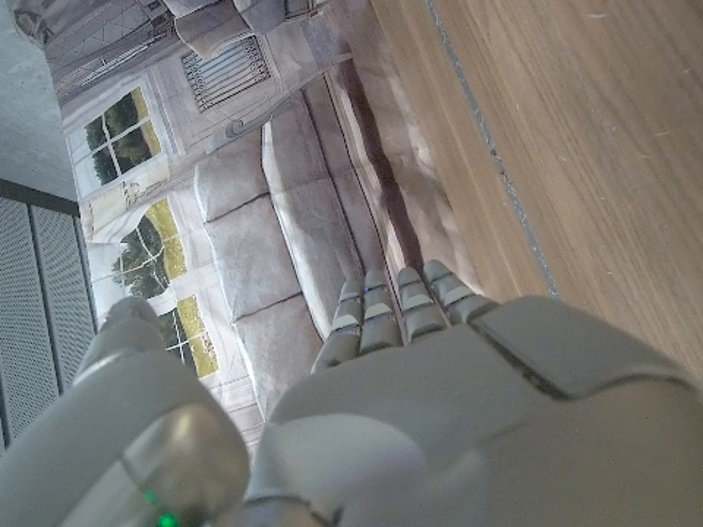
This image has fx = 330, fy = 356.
<question>whats closer to the camera the surface at (425, 57) or the printed sofa backdrop at (277, 218)</question>
<answer>The surface at (425, 57) sits closer.</answer>
<question>Say which is more distant from the camera: the surface at (40, 371) or the surface at (131, 125).</question>
<answer>the surface at (40, 371)</answer>
<question>The surface at (229, 347) and the surface at (671, 24): which of them is farther from the lens?</question>
<answer>It's the surface at (229, 347).</answer>
<question>How far would I have to move to get from the surface at (377, 253) to the printed sofa backdrop at (277, 218) in a straight line in m?</question>
<answer>Around 0.20 meters.</answer>
